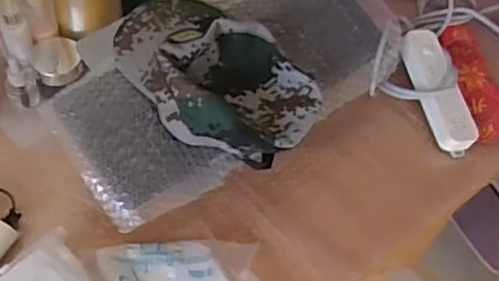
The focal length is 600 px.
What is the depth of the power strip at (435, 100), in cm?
88.2
